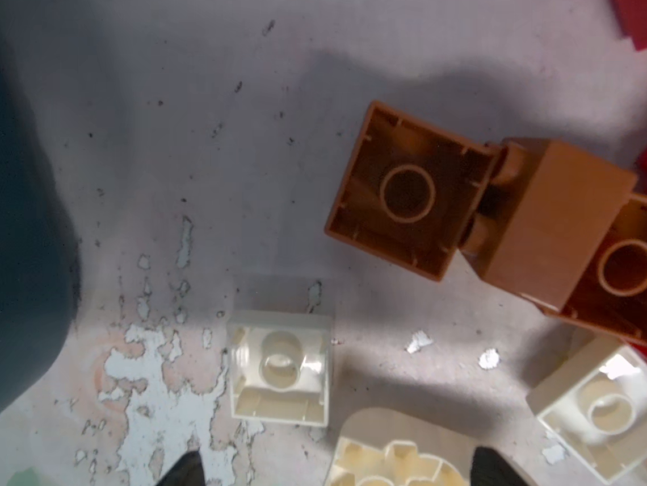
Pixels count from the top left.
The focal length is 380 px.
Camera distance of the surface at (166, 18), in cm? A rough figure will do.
I'd estimate 11cm.
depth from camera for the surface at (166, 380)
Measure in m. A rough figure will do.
Estimated at 0.14m.
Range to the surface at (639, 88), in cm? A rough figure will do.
The camera is 10cm from the surface at (639, 88).
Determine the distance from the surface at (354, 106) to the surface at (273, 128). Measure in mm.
I get 24mm.
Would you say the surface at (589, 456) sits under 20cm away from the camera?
Yes
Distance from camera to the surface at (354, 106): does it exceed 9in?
No
